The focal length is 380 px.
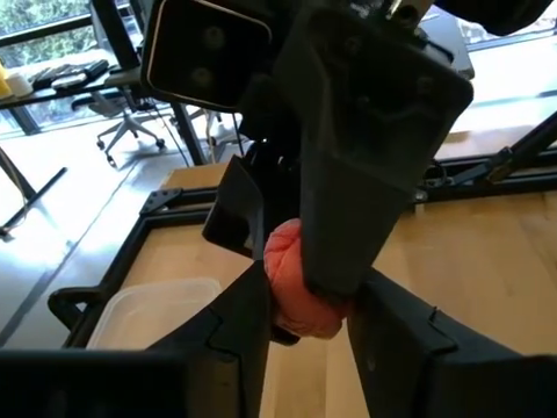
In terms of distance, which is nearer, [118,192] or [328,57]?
[328,57]

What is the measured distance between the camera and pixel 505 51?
276.0cm

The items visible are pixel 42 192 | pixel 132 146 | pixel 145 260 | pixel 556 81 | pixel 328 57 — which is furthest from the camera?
pixel 132 146

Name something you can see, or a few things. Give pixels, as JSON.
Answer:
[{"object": "clear tub", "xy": [152, 308]}]

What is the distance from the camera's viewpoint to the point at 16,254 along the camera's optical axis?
2.054 m

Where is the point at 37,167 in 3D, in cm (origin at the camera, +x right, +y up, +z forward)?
(-184.8, 31.6, 285.4)

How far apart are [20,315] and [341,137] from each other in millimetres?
2057

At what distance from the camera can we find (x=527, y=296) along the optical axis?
0.376 meters

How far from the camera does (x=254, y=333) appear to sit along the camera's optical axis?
0.072 meters

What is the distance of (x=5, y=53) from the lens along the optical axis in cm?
279.9

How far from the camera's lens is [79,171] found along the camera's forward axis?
2.716 metres

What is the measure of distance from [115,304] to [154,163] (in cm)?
235.7

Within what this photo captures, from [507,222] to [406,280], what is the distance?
0.154 metres

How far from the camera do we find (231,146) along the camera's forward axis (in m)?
2.358

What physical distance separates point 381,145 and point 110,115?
2843 mm

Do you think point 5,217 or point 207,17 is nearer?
point 207,17

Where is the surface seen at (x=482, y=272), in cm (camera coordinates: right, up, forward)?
(22.3, -6.9, 41.0)

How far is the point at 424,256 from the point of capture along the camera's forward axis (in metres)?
0.446
